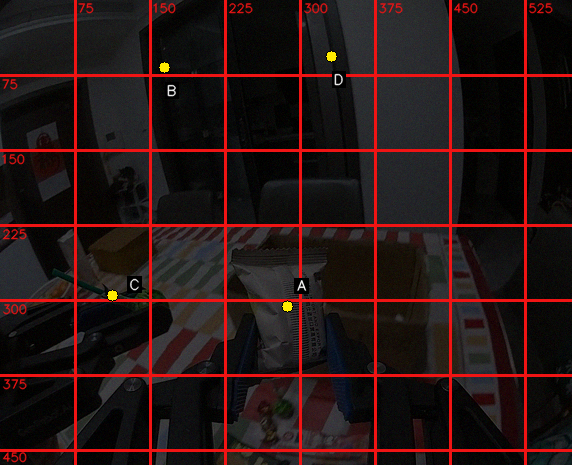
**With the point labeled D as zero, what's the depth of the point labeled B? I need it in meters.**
0.394 meters.

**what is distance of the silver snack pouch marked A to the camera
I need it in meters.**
0.104 meters.

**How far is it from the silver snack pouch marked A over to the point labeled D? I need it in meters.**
1.509 meters.

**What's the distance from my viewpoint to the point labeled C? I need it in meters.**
0.121 meters.

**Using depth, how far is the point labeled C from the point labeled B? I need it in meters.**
2.196 meters.

